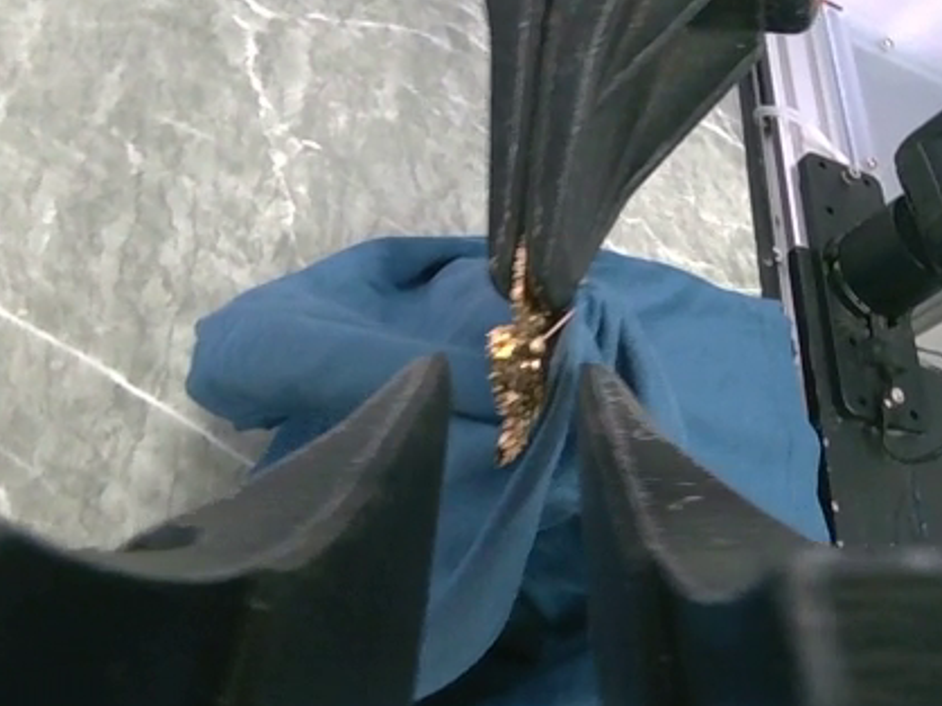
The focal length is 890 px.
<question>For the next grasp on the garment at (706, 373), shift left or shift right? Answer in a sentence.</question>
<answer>Compared with the jaws, the garment at (706, 373) is off to the right.</answer>
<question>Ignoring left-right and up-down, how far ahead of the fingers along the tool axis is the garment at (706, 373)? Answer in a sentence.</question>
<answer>Only counting the approach direction, the garment at (706, 373) is forward of the fingertip plane by 18.7 cm.</answer>
